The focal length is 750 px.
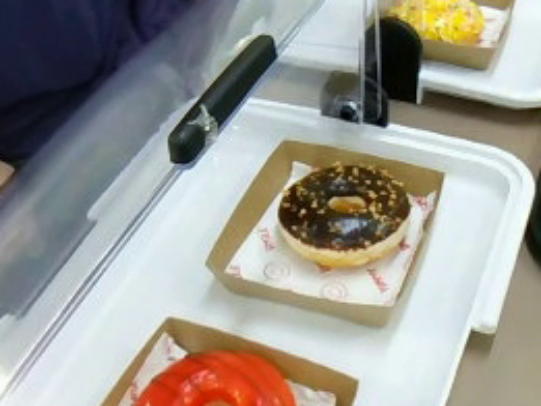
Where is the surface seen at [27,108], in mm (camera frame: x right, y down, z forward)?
(-224, -90, 670)

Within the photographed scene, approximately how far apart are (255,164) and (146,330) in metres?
0.178

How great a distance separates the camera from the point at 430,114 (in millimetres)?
665

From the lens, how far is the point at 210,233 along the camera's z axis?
22.14 inches

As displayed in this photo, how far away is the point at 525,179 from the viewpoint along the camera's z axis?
56.1 centimetres

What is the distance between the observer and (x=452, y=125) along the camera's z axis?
65.0 centimetres

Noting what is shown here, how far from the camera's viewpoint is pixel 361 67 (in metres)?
0.589

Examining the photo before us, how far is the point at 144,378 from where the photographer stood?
0.442 m

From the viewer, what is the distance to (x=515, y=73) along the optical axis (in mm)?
693

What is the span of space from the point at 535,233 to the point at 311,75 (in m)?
0.240

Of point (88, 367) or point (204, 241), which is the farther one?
point (204, 241)

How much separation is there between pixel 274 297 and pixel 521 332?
0.169 meters

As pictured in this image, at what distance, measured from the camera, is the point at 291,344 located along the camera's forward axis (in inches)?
18.93

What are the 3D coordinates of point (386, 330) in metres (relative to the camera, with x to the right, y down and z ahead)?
(0.076, 0.083, 0.483)

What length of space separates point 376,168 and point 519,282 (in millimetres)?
139

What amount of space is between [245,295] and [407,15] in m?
0.362

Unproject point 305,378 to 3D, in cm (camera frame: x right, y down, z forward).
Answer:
(2.0, 10.3, 43.5)

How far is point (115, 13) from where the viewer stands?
2.285 feet

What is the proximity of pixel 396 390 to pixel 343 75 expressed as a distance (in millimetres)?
291
